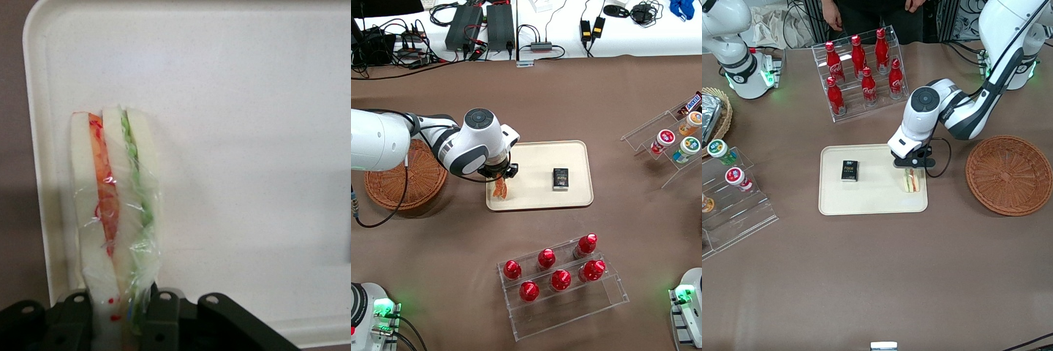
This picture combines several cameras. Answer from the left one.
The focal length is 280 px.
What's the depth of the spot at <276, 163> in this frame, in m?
0.216 m
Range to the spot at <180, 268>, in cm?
21.7 cm
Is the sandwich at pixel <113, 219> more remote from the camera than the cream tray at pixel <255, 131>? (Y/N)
N
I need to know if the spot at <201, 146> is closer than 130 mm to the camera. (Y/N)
N
